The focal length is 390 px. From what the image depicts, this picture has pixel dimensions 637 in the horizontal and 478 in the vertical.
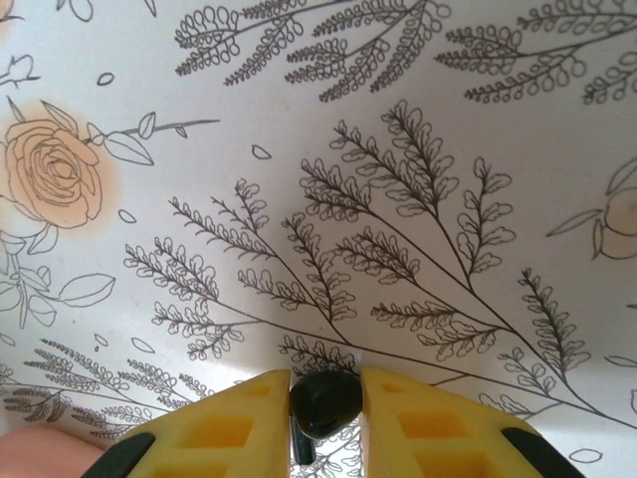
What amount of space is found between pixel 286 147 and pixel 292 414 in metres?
0.058

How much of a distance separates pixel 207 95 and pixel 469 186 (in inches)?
2.10

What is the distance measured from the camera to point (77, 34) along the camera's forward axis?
3.05 inches

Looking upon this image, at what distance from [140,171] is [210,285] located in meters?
0.030

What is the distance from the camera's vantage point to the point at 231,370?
0.331 feet

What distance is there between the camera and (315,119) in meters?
0.074

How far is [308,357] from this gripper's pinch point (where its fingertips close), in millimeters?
8

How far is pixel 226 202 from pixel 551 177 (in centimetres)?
6.3

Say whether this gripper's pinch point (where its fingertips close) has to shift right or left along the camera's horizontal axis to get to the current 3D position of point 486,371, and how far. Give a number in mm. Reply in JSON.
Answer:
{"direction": "right", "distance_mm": 35}

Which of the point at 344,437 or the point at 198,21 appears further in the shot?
the point at 344,437

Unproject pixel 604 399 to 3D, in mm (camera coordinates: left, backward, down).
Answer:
(-60, -81, 34)

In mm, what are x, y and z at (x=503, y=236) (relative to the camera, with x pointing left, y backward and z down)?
(-35, -74, 0)

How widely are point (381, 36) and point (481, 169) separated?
29mm

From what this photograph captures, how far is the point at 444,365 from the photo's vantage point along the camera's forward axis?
87 mm

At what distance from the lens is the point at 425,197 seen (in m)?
0.074

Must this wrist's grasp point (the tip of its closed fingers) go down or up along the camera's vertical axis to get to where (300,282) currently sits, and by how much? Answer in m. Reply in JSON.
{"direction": "up", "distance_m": 0.026}

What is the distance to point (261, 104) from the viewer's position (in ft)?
0.245

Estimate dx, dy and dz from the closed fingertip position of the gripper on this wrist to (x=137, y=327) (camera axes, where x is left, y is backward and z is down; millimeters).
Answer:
(50, -9, -12)

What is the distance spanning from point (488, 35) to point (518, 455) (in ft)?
0.213

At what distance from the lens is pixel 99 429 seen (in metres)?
0.122

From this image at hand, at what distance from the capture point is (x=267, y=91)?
0.074 metres

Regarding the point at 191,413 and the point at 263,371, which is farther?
the point at 263,371

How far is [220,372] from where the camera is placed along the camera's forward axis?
10.2 cm

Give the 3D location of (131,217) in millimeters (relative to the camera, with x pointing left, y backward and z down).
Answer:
(44, -91, -5)
